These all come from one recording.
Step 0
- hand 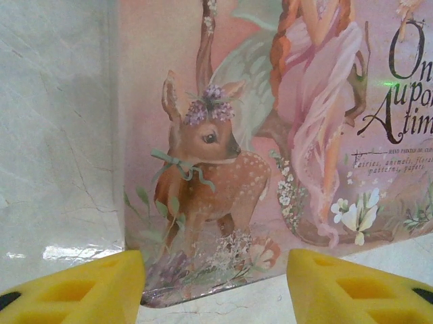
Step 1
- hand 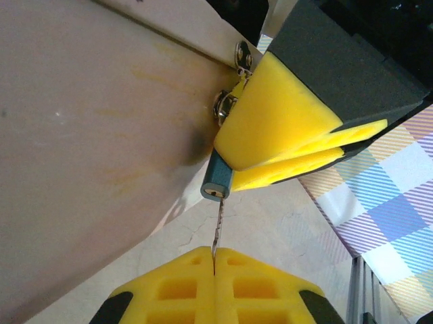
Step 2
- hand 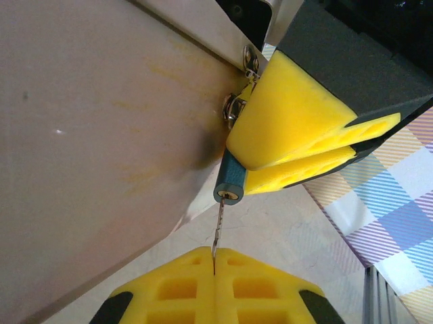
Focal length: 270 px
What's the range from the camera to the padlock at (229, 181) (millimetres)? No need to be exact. 89 mm
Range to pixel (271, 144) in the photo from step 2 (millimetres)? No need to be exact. 85 mm
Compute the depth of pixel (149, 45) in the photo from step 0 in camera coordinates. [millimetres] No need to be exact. 78 mm
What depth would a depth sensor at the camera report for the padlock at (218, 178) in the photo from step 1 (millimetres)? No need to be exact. 97 mm
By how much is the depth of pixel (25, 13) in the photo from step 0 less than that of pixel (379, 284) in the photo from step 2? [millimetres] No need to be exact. 457 mm
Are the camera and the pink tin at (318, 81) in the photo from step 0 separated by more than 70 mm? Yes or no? yes
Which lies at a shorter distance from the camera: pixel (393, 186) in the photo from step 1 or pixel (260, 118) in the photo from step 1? pixel (260, 118) in the photo from step 1
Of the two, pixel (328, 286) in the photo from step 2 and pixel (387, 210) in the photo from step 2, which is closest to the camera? pixel (328, 286) in the photo from step 2
